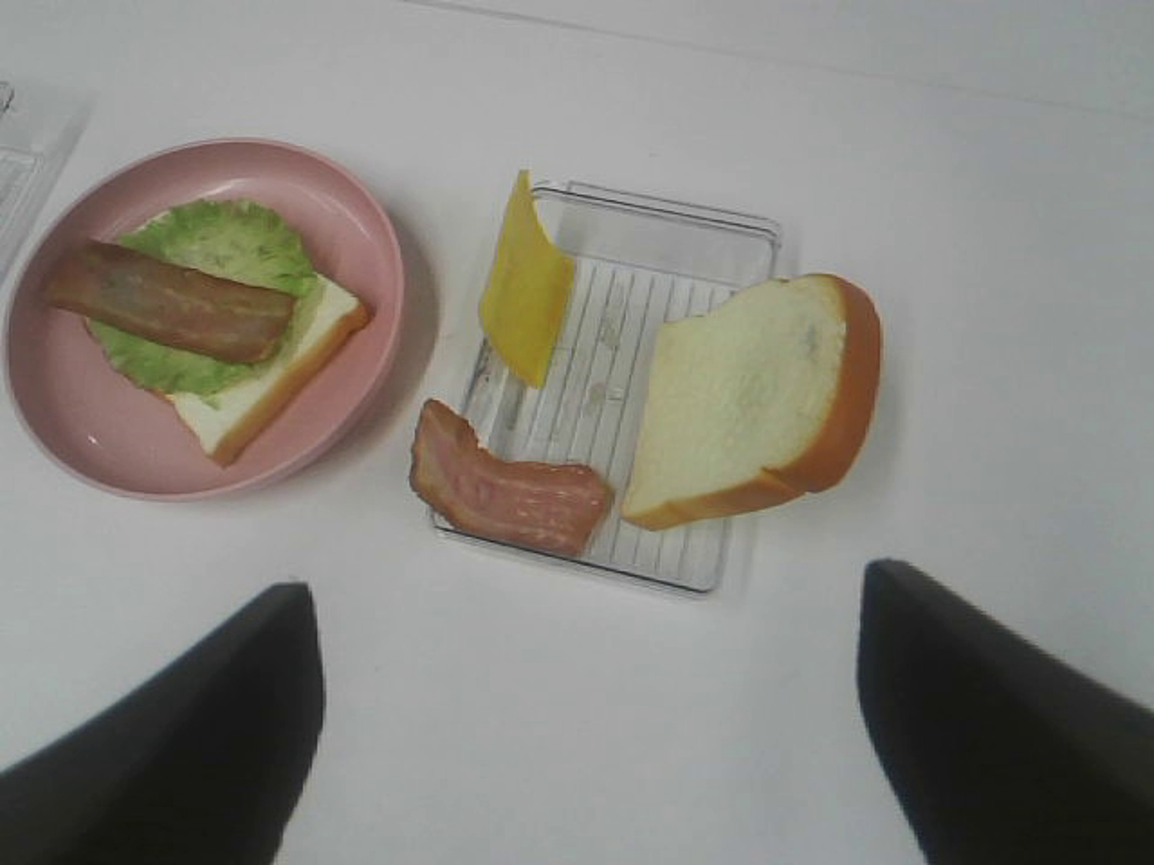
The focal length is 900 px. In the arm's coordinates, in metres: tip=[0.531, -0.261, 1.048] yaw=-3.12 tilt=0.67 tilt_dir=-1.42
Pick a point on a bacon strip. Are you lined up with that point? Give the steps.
Bacon strip: pixel (538, 505)
Going straight down, the gripper lands at: (632, 666)
Offset right in the picture: about -0.043 m
Offset up in the picture: about 0.075 m
Picture right, in the arm's axes = (cos(yaw), sin(yaw)) = (cos(-3.12), sin(-3.12)) = (-1.000, -0.022)
Picture up, in the arm's axes = (-sin(yaw), cos(yaw)) = (0.022, -1.000)
Move = offset right * picture right + offset up * picture up = -0.043 * (-1.000, -0.022) + 0.075 * (0.022, -1.000) = (0.045, -0.074) m
Goal = tip + move = (0.531, -0.261) + (0.045, -0.074) = (0.576, -0.335) m
Length of the move = sqrt(0.045^2 + (-0.074)^2) = 0.087 m
Lined up (within 0.02 m)? 0.087 >= 0.02, so no
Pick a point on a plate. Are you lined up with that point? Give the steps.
Plate: pixel (118, 437)
Going straight down, the gripper lands at: (632, 666)
Offset right in the picture: about -0.258 m
Offset up in the picture: about 0.115 m
Picture right, in the arm's axes = (cos(yaw), sin(yaw)) = (cos(-3.12), sin(-3.12)) = (-1.000, -0.022)
Picture up, in the arm's axes = (-sin(yaw), cos(yaw)) = (0.022, -1.000)
Move = offset right * picture right + offset up * picture up = -0.258 * (-1.000, -0.022) + 0.115 * (0.022, -1.000) = (0.261, -0.109) m
Goal = tip + move = (0.531, -0.261) + (0.261, -0.109) = (0.792, -0.370) m
Length of the move = sqrt(0.261^2 + (-0.109)^2) = 0.283 m
Lined up (within 0.02 m)? 0.283 >= 0.02, so no
